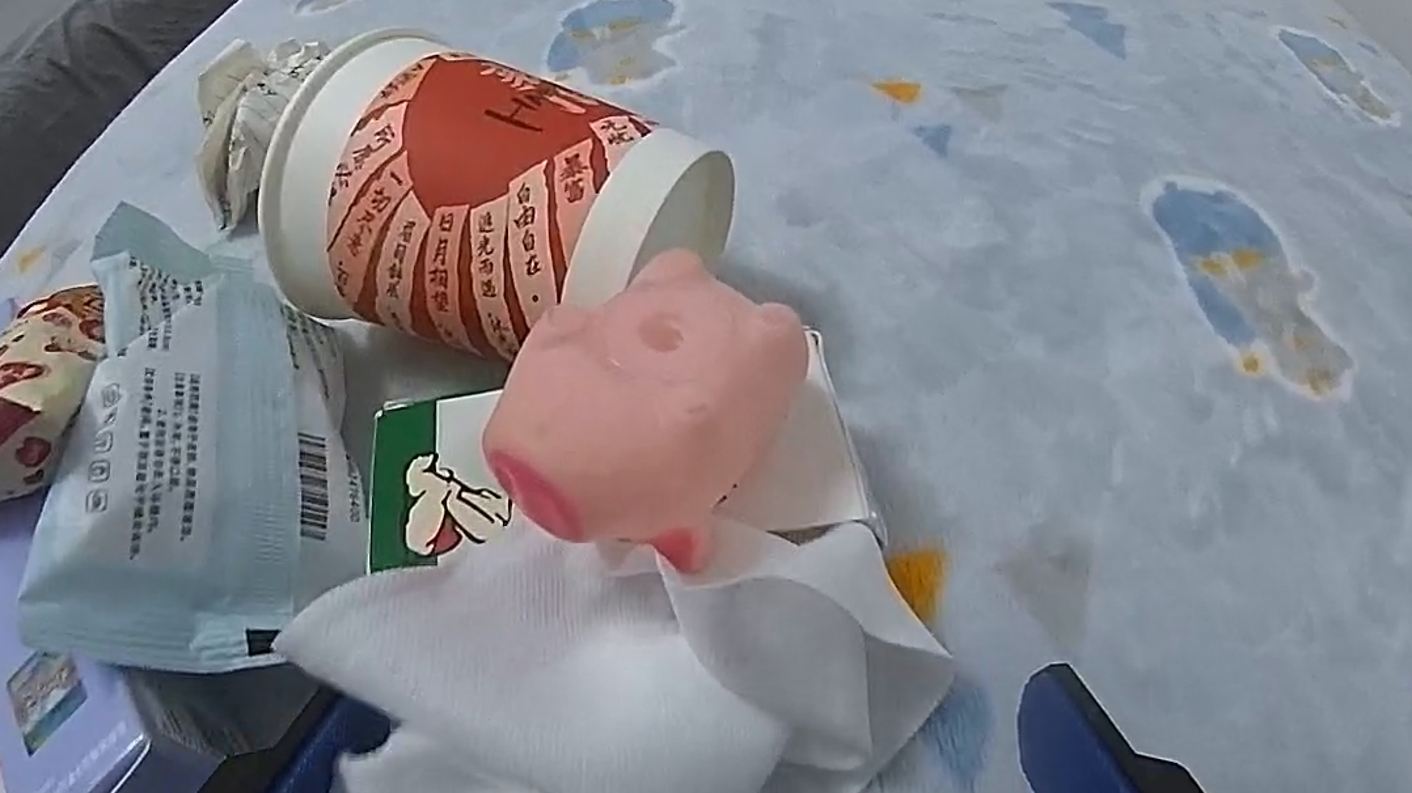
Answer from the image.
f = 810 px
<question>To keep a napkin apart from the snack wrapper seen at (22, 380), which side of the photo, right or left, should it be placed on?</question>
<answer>right</answer>
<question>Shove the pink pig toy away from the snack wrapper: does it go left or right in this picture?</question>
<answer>right</answer>
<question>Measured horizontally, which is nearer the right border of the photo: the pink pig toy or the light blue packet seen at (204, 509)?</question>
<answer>the pink pig toy</answer>
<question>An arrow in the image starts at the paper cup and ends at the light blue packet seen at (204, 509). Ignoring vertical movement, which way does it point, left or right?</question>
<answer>left</answer>
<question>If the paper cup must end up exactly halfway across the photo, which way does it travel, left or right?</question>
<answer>right</answer>
